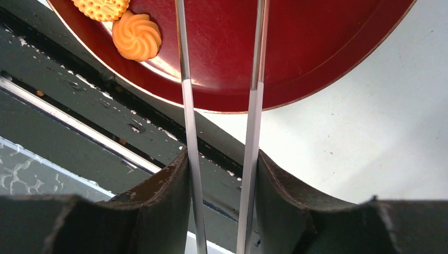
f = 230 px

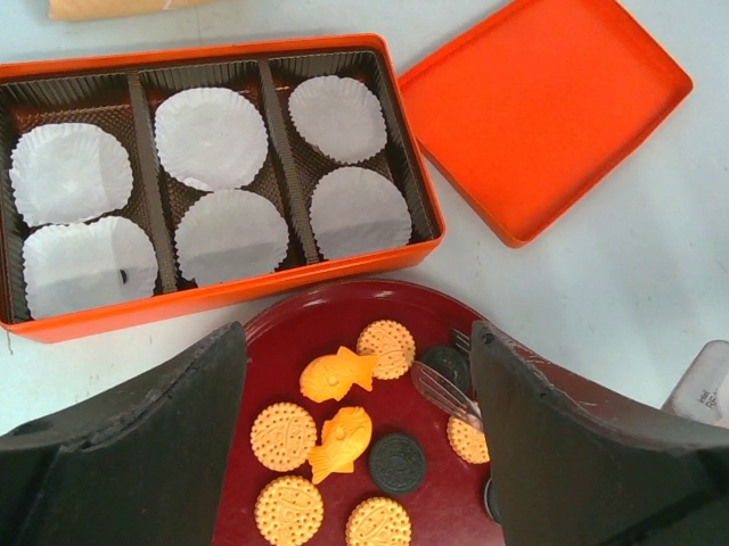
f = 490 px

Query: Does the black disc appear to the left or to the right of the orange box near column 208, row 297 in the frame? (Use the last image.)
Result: right
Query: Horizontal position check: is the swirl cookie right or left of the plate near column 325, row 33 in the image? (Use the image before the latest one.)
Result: left
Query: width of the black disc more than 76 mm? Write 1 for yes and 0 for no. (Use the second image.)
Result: 0
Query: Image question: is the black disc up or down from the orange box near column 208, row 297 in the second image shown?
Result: down
